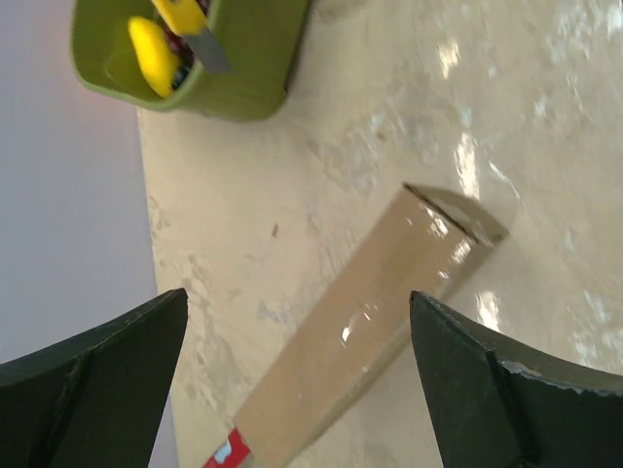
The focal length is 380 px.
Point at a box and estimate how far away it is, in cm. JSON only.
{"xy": [429, 241], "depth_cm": 23.8}
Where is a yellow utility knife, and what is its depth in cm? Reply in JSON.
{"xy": [189, 24], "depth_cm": 22.0}
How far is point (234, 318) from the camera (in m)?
0.59
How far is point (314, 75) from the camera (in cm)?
49.5
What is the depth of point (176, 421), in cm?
67.3
